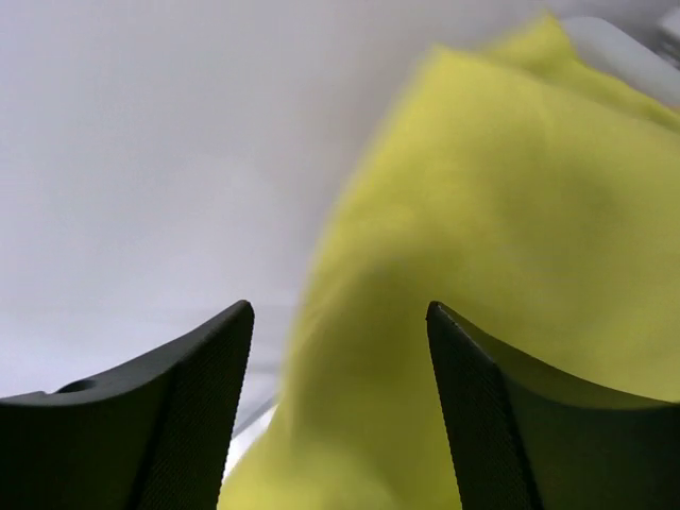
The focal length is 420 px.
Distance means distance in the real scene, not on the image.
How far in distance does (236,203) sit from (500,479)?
248 millimetres

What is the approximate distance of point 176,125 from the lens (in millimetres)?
231

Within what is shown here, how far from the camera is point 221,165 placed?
261 millimetres

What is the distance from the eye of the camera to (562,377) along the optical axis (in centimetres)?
8.1

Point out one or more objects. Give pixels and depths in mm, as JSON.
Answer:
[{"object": "yellow trousers", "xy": [510, 213], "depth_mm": 233}]

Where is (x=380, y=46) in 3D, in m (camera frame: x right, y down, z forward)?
(0.021, -0.121, 0.235)

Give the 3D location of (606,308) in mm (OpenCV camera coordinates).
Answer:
(141, 27, 222)

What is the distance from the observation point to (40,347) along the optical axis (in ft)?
1.097

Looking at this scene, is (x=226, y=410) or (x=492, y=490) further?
(x=226, y=410)

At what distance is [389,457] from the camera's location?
0.611ft

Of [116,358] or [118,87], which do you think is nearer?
[118,87]

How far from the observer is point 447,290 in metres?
0.230

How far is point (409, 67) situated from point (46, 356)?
14.35 inches

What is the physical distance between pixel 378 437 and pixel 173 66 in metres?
0.205

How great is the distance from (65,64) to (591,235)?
274 millimetres

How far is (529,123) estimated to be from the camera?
230mm

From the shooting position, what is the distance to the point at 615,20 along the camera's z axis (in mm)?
261

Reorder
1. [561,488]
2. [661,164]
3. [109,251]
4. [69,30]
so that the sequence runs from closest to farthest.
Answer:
[561,488]
[69,30]
[661,164]
[109,251]
